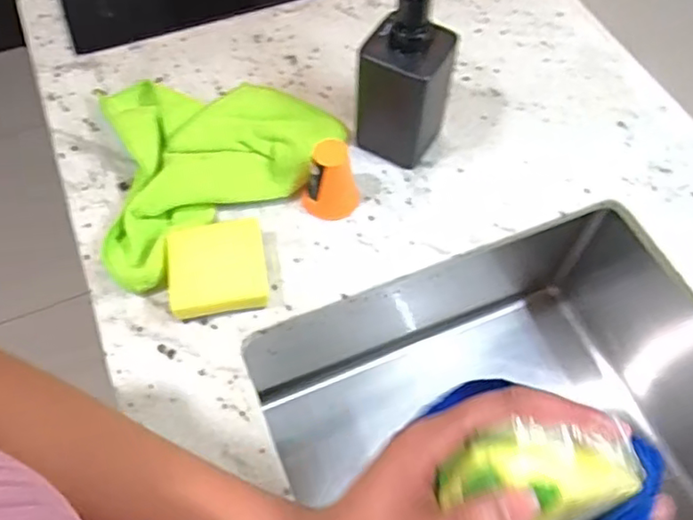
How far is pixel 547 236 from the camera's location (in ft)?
2.260

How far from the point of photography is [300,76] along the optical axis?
67.2 cm

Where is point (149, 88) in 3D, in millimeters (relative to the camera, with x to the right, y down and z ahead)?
(-200, -174, 632)

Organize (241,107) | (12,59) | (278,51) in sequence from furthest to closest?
(12,59)
(278,51)
(241,107)

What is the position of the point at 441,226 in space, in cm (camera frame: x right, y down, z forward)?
(8.7, -3.1, 56.8)

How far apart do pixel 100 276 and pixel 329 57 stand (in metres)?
0.338

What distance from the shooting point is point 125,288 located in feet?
1.697

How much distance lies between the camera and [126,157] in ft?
2.001

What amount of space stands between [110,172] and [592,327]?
59.5cm

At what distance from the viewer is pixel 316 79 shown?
67.0cm

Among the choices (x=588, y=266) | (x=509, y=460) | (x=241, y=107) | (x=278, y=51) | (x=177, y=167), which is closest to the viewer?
(x=509, y=460)

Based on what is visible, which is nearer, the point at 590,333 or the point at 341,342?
the point at 341,342

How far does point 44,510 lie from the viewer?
208 mm

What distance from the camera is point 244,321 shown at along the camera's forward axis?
0.519 metres

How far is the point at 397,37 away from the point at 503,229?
0.633 ft

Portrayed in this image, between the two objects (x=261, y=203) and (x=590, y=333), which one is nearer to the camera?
(x=261, y=203)

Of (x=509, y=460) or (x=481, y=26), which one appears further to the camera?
(x=481, y=26)

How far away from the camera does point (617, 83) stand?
662 millimetres

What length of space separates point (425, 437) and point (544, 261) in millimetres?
495

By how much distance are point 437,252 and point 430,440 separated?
12.04 inches

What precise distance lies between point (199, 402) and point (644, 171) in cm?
46.3

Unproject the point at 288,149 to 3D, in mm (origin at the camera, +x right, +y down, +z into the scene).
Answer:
(-55, -104, 588)

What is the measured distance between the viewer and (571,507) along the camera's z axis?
0.243 metres
